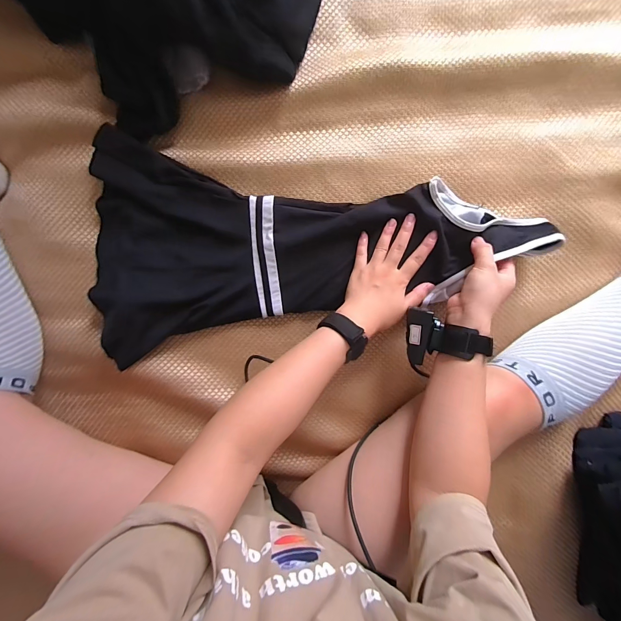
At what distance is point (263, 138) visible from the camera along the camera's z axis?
0.447m

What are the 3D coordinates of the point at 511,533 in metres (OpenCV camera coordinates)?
(0.293, 0.325, 0.464)

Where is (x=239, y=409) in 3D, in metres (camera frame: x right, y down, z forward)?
(-0.065, 0.091, 0.293)

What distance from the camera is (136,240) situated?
0.439 meters

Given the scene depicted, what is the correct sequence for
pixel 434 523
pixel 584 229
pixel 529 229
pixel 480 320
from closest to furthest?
pixel 434 523 → pixel 480 320 → pixel 529 229 → pixel 584 229

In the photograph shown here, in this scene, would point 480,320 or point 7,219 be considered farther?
point 7,219

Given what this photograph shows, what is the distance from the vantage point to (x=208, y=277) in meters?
0.441

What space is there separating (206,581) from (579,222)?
59.8 cm

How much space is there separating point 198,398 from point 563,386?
1.562 feet

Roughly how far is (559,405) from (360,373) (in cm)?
24.6

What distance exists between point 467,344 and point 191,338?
368 mm

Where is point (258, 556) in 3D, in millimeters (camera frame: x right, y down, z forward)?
(-47, 221, 287)

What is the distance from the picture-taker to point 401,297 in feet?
1.338

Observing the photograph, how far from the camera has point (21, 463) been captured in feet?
1.198

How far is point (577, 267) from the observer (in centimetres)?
45.6

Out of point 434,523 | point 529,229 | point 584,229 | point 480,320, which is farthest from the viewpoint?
point 584,229

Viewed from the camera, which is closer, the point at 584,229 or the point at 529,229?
the point at 529,229

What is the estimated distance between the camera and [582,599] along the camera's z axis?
0.468 meters

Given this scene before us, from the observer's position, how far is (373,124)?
17.49 inches

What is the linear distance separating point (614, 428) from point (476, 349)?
0.295 metres

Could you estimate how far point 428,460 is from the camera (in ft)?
1.146

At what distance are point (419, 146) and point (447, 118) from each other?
0.057m
